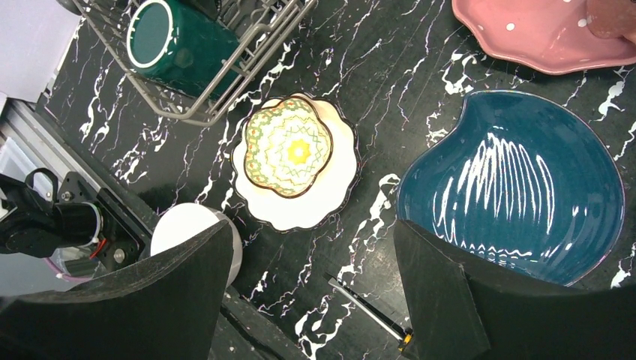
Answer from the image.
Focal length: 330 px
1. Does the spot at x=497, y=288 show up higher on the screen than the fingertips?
No.
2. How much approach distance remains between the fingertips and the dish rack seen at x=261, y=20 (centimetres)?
I'd say 31.3 cm.
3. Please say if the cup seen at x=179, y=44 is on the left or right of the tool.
My answer: left.
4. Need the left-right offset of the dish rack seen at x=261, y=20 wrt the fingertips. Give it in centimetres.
5.6 cm to the left, more or less.
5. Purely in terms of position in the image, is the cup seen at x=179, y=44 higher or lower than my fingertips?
The cup seen at x=179, y=44 is higher in the image.
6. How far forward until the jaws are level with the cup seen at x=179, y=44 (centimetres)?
About 22.2 cm, forward only.
